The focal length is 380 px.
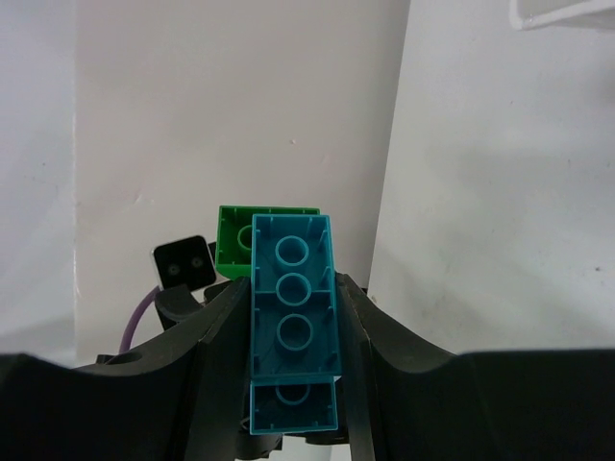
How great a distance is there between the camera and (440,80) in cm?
46.4

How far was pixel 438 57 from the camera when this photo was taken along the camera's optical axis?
477 millimetres

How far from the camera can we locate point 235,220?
0.582ft

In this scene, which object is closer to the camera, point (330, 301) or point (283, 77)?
point (330, 301)

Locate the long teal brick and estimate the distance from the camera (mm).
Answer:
[293,307], 136 mm

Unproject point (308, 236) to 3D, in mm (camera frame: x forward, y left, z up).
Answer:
(161, 0, -1)

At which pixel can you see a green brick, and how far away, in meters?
(233, 240), 0.175 meters

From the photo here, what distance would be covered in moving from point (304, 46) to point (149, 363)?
694mm

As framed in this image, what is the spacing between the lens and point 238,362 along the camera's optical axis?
109mm

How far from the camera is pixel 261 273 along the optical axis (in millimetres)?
150

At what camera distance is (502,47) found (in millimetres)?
338

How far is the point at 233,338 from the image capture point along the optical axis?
0.335 ft

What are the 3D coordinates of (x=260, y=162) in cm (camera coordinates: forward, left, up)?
(70.3, 9.0, 13.0)

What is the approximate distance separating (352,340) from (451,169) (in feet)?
1.21

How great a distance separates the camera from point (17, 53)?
0.65 meters

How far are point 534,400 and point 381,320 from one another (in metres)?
0.06

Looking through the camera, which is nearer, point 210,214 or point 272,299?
point 272,299

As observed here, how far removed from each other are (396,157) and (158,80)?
0.43 m

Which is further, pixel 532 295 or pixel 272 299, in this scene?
pixel 532 295
